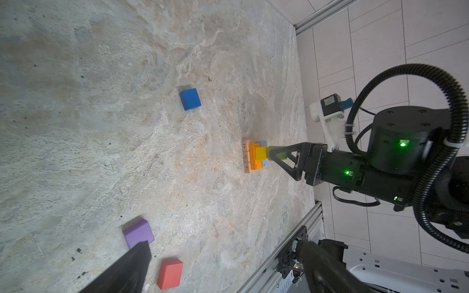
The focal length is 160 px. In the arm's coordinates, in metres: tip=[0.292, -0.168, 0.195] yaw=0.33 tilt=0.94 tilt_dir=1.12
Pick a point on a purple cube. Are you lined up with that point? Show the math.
Purple cube: pixel (139, 233)
Going straight down, the gripper lands at: (130, 211)
Gap right in the image: about 0.010 m
Gap up in the image: about -0.027 m
Image right, in the arm's axes = (cos(yaw), sin(yaw)) = (cos(0.33), sin(0.33)) = (0.946, 0.324)
Image up, in the arm's axes = (-sin(yaw), cos(yaw)) = (-0.324, 0.946)
Move = gap right * image right + gap up * image up = 0.010 * (0.946, 0.324) + (-0.027) * (-0.324, 0.946) = (0.018, -0.022) m
Target = tip + move = (0.292, -0.168) + (0.018, -0.022) = (0.310, -0.190) m
Length of the move = sqrt(0.018^2 + (-0.022)^2) = 0.028 m
Lined up (within 0.02 m)? 0.028 >= 0.02, so no
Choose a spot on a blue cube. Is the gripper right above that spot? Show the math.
Blue cube: pixel (189, 96)
Going straight down, the gripper lands at: (130, 211)
Gap right in the image: about 0.074 m
Gap up in the image: about 0.176 m
Image right, in the arm's axes = (cos(yaw), sin(yaw)) = (cos(0.33), sin(0.33)) = (0.946, 0.324)
Image up, in the arm's axes = (-sin(yaw), cos(yaw)) = (-0.324, 0.946)
Move = gap right * image right + gap up * image up = 0.074 * (0.946, 0.324) + 0.176 * (-0.324, 0.946) = (0.013, 0.190) m
Target = tip + move = (0.292, -0.168) + (0.013, 0.190) = (0.305, 0.022) m
Length of the move = sqrt(0.013^2 + 0.190^2) = 0.190 m
Lined up (within 0.02 m)? 0.190 >= 0.02, so no
